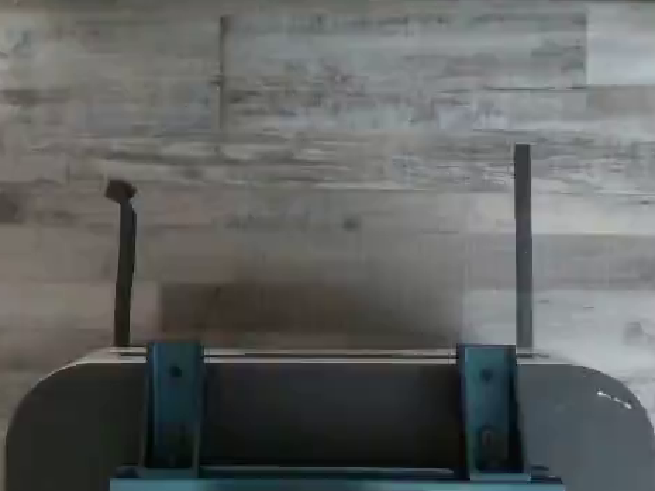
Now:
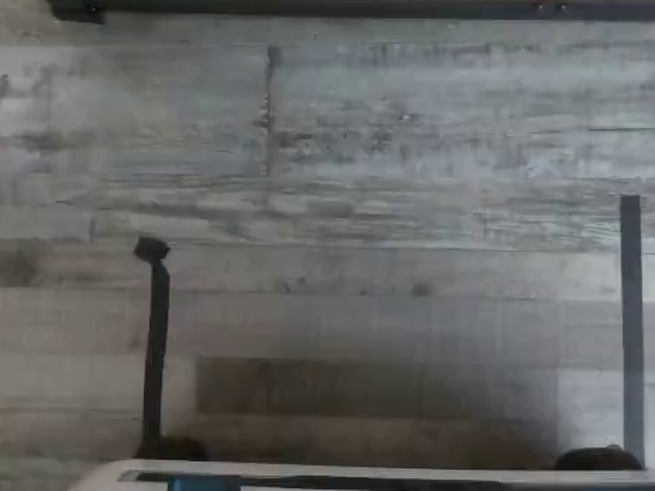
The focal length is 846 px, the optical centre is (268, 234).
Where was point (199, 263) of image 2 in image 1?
[161, 203]
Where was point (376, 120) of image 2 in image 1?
[313, 80]
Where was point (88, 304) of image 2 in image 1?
[64, 238]
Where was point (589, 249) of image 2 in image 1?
[489, 189]
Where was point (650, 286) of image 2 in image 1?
[538, 218]
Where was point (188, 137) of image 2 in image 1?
[151, 93]
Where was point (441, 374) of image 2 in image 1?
[367, 295]
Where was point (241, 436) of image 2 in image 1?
hidden
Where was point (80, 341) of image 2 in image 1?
[58, 270]
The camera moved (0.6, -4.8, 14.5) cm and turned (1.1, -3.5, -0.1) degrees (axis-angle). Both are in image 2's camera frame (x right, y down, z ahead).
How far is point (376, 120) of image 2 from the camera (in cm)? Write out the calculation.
Match in image 1: (313, 80)
Lens distortion: small
With the camera's turn undone = (313, 80) rotated by (-1.1, 3.5, 0.1) degrees = (365, 96)
Disparity in y = 96 - 120 = -24 px
Pixels from centre = 96 - 234 = -138 px
Depth = (focal length × move down - pixels from centre × move ahead) / disparity = (846 × (-4.8) - (-138) × 14.5) / (-24) = (-4060.8 - (-2001)) / (-24) = -2059.8 / (-24) = 85.8 cm
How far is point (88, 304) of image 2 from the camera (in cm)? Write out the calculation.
Match in image 1: (64, 238)
Lens distortion: small
With the camera's turn undone = (64, 238) rotated by (-1.1, 3.5, 0.1) degrees = (118, 254)
Disparity in y = 254 - 304 = -50 px
Pixels from centre = 254 - 234 = 20 px
Depth = (focal length × move down - pixels from centre × move ahead) / disparity = (846 × (-4.8) - 20 × 14.5) / (-50) = (-4060.8 - 290) / (-50) = -4350.8 / (-50) = 87.0 cm
